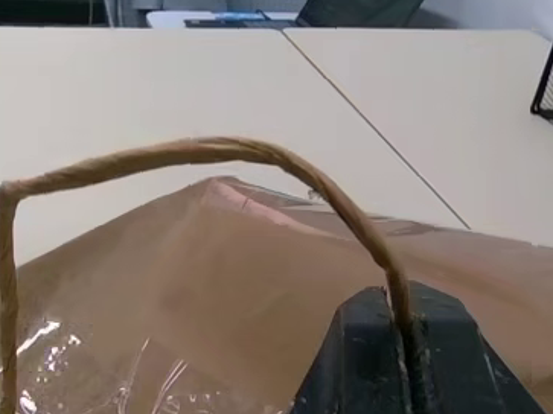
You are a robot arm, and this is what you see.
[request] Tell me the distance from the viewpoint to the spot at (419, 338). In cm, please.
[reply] 7.3 cm
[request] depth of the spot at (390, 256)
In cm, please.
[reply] 8.6 cm
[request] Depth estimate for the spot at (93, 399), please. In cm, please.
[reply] 13.2 cm
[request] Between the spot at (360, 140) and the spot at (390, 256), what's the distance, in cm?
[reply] 43.5 cm
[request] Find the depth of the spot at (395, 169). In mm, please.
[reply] 475 mm
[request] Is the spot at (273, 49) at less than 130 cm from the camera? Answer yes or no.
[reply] yes
